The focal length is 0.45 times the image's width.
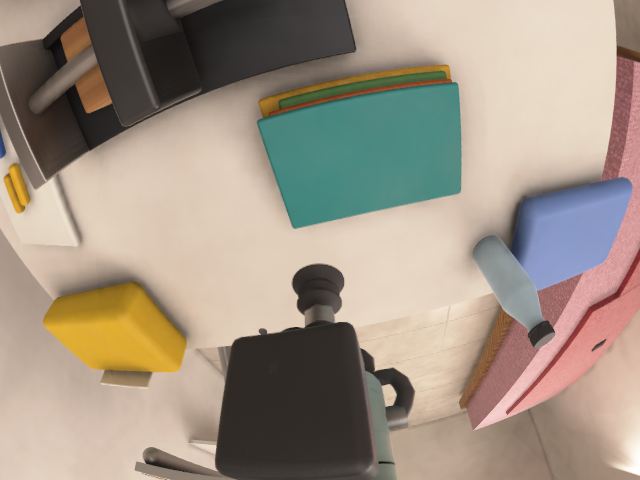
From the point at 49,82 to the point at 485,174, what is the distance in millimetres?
351

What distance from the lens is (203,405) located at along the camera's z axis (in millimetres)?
1611

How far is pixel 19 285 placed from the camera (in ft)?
2.029

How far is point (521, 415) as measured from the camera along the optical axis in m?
2.777

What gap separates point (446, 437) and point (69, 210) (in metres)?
4.321

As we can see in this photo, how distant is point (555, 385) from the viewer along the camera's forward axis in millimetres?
1646

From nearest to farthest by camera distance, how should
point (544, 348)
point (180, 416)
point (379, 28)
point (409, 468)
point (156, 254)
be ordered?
1. point (379, 28)
2. point (156, 254)
3. point (544, 348)
4. point (180, 416)
5. point (409, 468)

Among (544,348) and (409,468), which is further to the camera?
(409,468)

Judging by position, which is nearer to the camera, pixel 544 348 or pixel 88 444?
pixel 88 444

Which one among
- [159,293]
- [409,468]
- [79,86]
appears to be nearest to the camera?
[79,86]

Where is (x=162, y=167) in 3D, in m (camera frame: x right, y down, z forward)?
(-0.135, -0.062, 0.214)

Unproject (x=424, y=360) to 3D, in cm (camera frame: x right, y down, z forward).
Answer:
(81.5, 93.9, 199.0)

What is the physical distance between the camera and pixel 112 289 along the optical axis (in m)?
0.277

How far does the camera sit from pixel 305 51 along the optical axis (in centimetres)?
14.9

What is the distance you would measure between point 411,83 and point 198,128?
160mm

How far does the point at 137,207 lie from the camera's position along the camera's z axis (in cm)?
23.4

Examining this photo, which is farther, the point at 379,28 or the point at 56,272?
the point at 56,272

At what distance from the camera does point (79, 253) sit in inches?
10.34

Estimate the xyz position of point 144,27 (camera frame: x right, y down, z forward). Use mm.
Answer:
(-71, -85, 77)

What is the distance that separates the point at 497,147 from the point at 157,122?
292 mm

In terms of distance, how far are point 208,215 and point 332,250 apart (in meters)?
0.122

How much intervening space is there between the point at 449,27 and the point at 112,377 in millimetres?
565

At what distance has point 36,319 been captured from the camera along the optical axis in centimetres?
66.5
